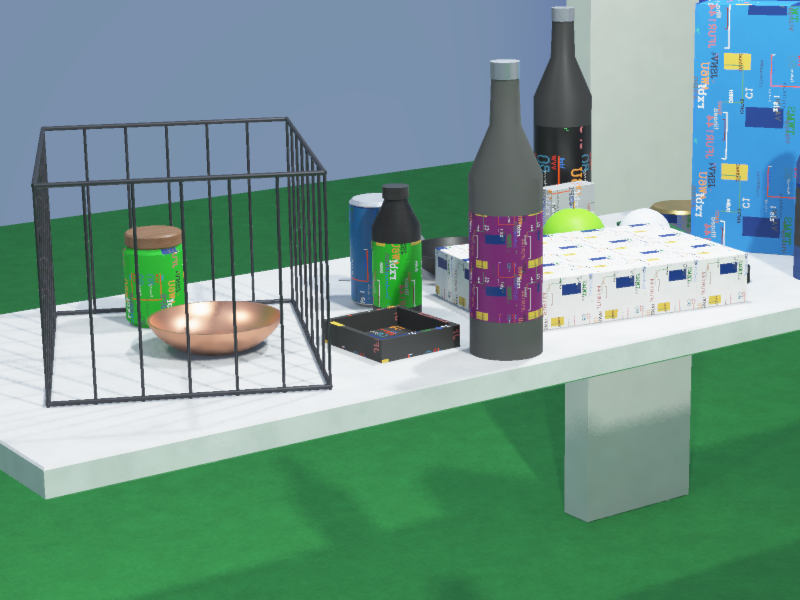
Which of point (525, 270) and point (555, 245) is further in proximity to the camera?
point (555, 245)

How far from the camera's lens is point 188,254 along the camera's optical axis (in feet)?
19.848

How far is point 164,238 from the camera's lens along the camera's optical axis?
80.38 inches

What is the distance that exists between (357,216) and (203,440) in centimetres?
49.0

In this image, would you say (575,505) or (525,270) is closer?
(525,270)

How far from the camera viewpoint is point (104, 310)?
2.130 meters

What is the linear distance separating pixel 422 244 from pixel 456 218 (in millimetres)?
4223

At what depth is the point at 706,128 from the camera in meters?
2.364

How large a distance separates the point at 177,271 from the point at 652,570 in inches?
63.31

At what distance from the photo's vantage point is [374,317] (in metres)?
2.026

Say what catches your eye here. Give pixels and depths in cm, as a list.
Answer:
- bottle (563,109): 242.7 cm

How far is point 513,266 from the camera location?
1.890 meters

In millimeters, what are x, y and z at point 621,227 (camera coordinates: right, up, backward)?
(268, 88, -2267)

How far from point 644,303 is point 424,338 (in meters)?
0.282

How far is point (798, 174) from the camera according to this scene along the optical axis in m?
2.209

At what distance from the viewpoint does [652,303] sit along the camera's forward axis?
2.078 meters

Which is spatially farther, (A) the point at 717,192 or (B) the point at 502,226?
(A) the point at 717,192

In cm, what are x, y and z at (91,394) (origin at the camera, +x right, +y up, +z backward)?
(-30.0, -9.2, -182.4)
